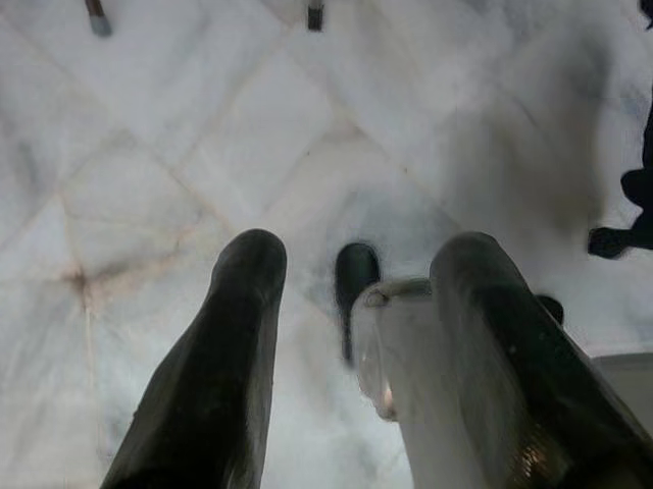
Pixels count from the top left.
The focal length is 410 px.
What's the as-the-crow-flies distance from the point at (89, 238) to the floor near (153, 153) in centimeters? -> 16.3
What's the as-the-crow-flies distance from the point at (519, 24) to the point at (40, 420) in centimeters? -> 95.8
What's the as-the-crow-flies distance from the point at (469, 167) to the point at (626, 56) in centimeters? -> 31.2
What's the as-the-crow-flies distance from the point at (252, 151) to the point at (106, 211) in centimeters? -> 24.1
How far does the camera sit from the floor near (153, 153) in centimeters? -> 62.0
